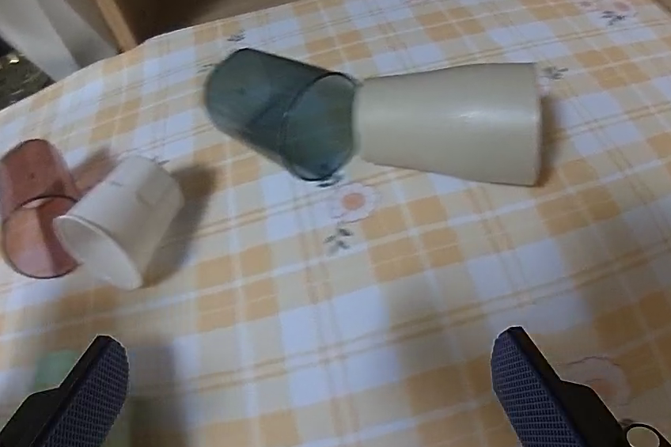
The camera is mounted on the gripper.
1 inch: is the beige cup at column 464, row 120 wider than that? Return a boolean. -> true
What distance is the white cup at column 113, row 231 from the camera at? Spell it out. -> ten inches
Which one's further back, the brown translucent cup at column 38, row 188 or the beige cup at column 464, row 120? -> the brown translucent cup
